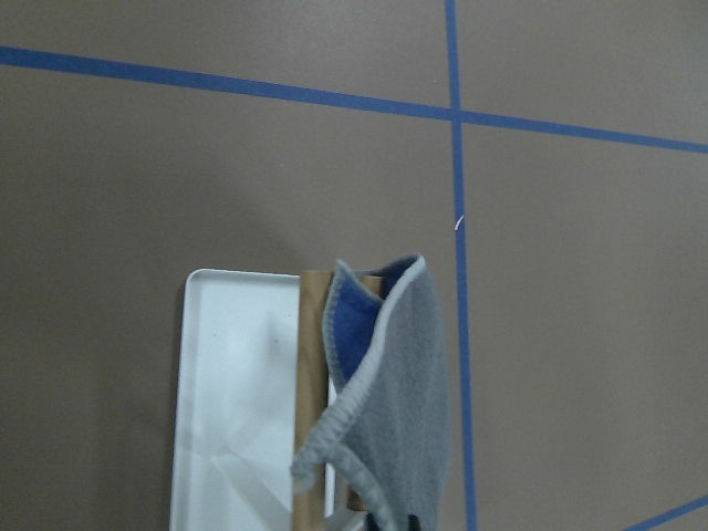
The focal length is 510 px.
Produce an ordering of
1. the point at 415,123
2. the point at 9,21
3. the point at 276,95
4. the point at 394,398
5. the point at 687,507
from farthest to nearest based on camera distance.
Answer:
1. the point at 687,507
2. the point at 415,123
3. the point at 276,95
4. the point at 9,21
5. the point at 394,398

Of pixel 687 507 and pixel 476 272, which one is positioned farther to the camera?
pixel 687 507

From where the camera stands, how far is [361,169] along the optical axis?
15.09 inches

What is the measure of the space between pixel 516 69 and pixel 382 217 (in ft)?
0.635

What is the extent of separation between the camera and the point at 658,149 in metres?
0.544

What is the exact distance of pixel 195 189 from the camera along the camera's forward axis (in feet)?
1.080

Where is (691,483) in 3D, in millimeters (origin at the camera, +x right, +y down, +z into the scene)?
(374, 239, 566)

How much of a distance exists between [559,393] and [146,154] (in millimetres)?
399

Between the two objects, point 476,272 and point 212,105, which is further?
point 476,272

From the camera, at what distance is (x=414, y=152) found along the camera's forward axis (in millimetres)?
405

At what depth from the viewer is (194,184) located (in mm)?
329

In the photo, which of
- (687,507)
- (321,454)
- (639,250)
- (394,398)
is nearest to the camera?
(321,454)

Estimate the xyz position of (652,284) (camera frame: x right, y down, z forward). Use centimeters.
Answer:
(31.1, 1.7, 53.6)

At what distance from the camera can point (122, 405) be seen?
309 mm

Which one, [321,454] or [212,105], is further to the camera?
[212,105]

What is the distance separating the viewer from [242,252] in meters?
0.342

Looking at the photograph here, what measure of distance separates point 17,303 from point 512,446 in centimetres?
38.8

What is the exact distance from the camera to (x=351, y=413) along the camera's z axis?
0.166 m

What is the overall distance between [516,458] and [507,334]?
109mm

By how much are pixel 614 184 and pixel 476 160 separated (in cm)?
17.5

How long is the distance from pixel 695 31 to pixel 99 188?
2.102ft

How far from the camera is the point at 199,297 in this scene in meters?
0.328

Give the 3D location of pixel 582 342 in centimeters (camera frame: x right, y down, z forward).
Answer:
(21.6, 7.0, 48.8)
